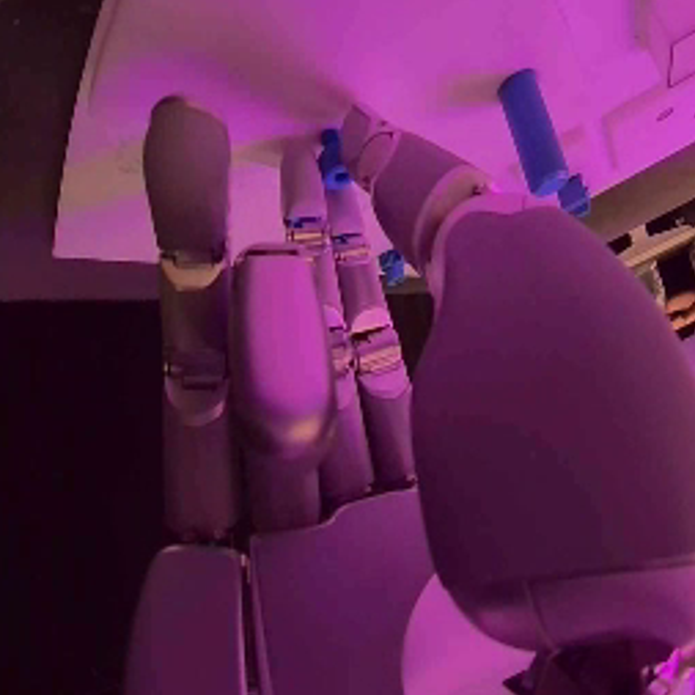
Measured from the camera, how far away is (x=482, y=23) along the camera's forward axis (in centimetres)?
10.1

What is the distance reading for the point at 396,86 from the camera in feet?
0.409

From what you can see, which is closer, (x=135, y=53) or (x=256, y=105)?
(x=135, y=53)

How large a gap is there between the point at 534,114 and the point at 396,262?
0.184 m

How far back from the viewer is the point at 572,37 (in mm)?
108

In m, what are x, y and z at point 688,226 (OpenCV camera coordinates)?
(1.423, -0.365, 1.066)

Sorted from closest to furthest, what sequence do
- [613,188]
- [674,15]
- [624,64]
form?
[674,15], [624,64], [613,188]

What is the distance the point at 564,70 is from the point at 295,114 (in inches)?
4.78

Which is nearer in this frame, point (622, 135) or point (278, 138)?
point (278, 138)

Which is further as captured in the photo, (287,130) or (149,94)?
(287,130)

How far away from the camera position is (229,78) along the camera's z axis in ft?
0.345

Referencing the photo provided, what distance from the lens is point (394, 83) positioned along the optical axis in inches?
4.84

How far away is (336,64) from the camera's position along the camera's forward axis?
4.34 inches

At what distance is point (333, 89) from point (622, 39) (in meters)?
0.132

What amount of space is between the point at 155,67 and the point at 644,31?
198mm

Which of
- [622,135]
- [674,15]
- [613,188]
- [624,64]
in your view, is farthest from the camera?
[613,188]

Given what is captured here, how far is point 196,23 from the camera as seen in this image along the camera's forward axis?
0.274 feet

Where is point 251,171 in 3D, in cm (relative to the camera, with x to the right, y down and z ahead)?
(-4.5, -6.0, 15.6)

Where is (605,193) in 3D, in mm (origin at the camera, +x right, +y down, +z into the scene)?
(270, -125, 308)

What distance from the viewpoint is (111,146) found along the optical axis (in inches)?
4.56

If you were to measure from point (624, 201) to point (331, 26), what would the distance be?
44.6 centimetres

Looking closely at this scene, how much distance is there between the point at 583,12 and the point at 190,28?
0.457 ft

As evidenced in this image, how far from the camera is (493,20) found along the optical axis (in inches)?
3.92
